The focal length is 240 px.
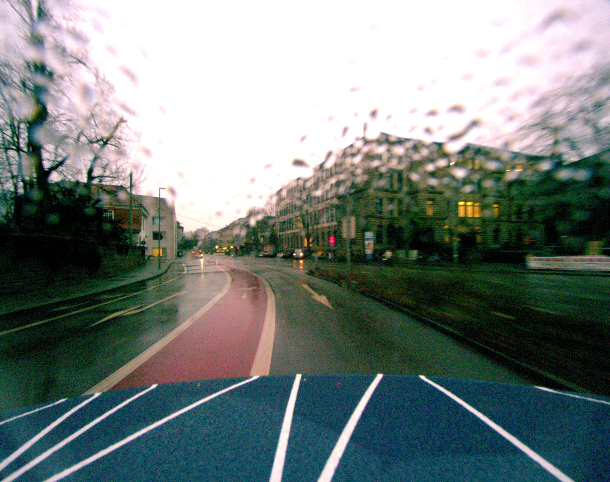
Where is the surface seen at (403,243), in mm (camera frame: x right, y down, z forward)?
(14813, 393, 36643)

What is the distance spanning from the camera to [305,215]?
47485mm

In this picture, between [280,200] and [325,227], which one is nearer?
[325,227]

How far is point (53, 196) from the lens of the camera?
65.3 ft

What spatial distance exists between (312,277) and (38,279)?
1333 centimetres

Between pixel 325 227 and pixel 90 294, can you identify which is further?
pixel 325 227

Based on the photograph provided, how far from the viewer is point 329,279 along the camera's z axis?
12.5 metres

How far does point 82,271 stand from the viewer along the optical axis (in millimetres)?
13209

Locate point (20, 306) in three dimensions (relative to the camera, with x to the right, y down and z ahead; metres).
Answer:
(-9.82, 2.27, 7.96)

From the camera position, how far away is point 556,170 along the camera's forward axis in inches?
1298

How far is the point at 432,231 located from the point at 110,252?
36759mm

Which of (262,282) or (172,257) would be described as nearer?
(262,282)

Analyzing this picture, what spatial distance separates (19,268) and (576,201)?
52027mm

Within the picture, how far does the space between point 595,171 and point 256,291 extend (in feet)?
115

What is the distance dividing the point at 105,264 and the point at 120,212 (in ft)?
65.0

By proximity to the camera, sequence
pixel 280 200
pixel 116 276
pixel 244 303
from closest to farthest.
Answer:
pixel 244 303 → pixel 116 276 → pixel 280 200

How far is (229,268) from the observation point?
81.8 ft

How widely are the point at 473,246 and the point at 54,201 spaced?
3998 centimetres

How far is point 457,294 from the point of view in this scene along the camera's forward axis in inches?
207

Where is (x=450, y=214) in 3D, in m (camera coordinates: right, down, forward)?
(25.55, -4.63, 43.32)

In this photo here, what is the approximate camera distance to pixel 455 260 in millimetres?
28511

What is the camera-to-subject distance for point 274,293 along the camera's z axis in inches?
379

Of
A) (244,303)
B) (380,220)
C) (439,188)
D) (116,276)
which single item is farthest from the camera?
(439,188)
